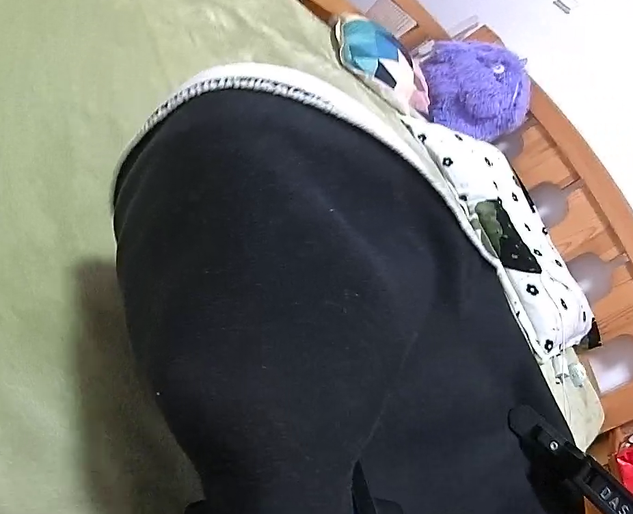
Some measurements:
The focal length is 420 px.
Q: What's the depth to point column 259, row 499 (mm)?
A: 76 millimeters.
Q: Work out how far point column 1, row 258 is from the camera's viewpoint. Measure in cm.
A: Roughly 15.8 centimeters from the viewpoint.
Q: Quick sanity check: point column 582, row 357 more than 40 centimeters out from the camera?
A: Yes
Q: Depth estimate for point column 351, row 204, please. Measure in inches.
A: Somewhere near 5.5 inches.
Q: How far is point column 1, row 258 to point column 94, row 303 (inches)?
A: Looks like 2.1 inches.
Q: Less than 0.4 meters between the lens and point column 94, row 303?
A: Yes
